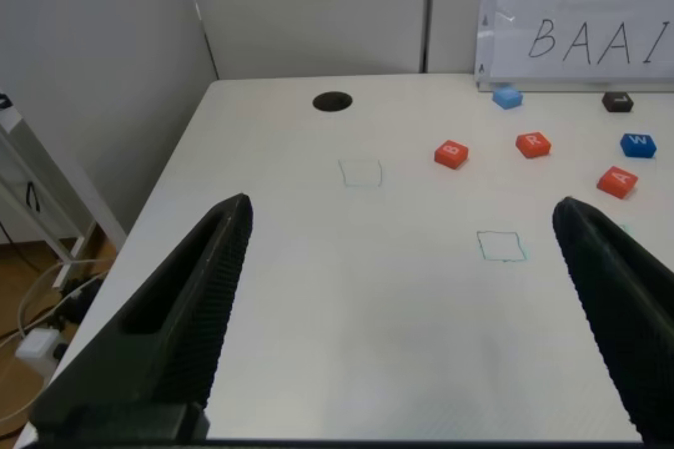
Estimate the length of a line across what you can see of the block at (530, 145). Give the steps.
Actual size ≈ 3.6 cm
Edges: (518, 148), (548, 141)
Size in the image = √((548 - 518)² + (148 - 141)²) = 31 px
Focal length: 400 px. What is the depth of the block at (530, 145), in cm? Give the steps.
Distance from the camera = focal length × actual size / size in the image = 400 × 3.6 / 31 = 46.5 cm
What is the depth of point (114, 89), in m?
0.488
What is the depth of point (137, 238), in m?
0.412
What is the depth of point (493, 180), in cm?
46.1
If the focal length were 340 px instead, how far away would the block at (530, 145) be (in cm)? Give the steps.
Distance from the camera = focal length × actual size / size in the image = 340 × 3.6 / 31 = 39.5 cm
